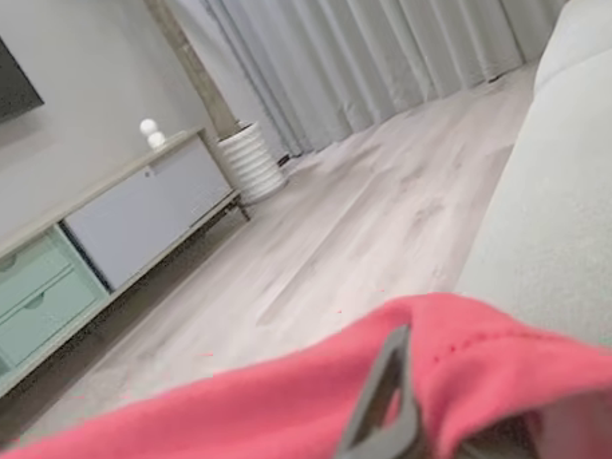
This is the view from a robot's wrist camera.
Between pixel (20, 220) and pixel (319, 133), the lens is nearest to pixel (20, 220).
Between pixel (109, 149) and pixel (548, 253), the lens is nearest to pixel (548, 253).
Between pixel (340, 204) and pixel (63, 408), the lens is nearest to pixel (63, 408).
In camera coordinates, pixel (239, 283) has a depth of 8 ft.
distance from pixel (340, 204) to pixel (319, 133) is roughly 5 ft
